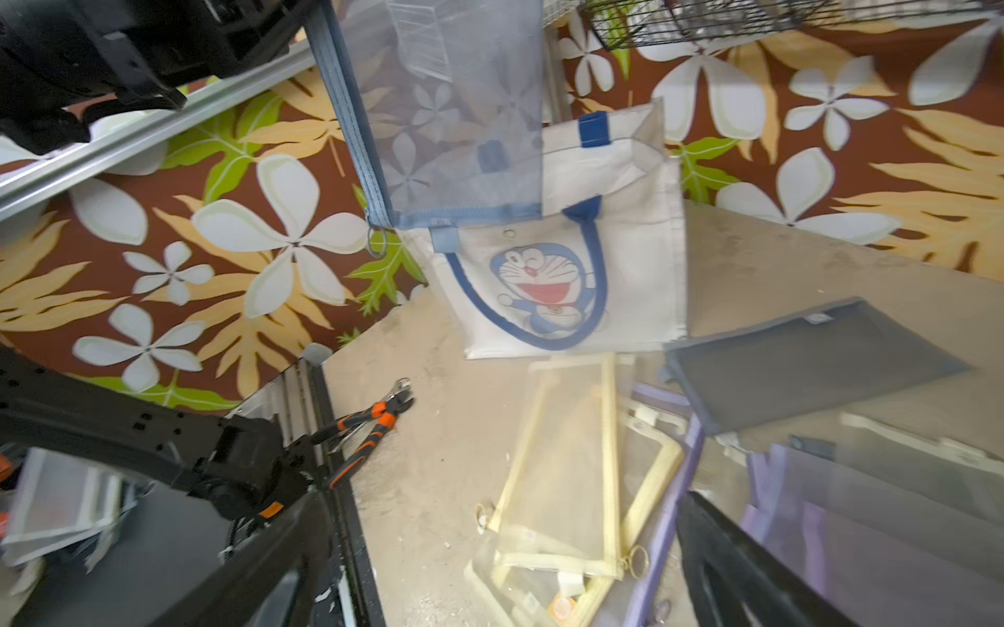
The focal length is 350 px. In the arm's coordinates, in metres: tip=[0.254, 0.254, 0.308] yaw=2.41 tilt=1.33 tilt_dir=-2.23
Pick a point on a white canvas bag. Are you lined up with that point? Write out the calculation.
White canvas bag: at (647, 259)
Where the gripper would land if lowered vertically: below the image
Error right in the image ≈ 0.114 m
Error up in the image ≈ 0.279 m
Image right, in the arm's axes = (cos(yaw), sin(yaw)) = (cos(2.41), sin(2.41)) = (-0.744, 0.668)
Image up, in the arm's axes = (-sin(yaw), cos(yaw)) = (-0.668, -0.744)
Move = error right × image right + error up × image up = 0.114 × (-0.744, 0.668) + 0.279 × (-0.668, -0.744) = (-0.271, -0.131) m
New position = tip + move = (0.254, 0.254) + (-0.271, -0.131) = (-0.017, 0.123) m
Distance to move = √((-0.271)² + (-0.131)²) = 0.301 m
Lined up (within 0.02 m)? 0.301 ≥ 0.02, so no
